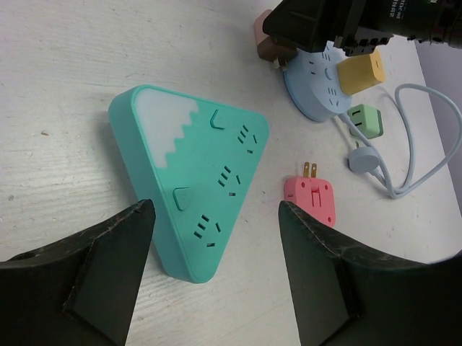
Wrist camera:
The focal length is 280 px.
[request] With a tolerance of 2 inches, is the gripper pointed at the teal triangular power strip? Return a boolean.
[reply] True
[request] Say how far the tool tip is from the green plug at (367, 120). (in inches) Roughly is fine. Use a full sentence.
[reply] The green plug at (367, 120) sits 13 inches from the gripper's fingertips.
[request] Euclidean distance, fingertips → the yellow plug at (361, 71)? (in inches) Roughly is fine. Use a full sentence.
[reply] The gap between the jaw tips and the yellow plug at (361, 71) is about 11 inches.
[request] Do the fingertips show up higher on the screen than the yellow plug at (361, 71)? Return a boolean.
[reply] False.
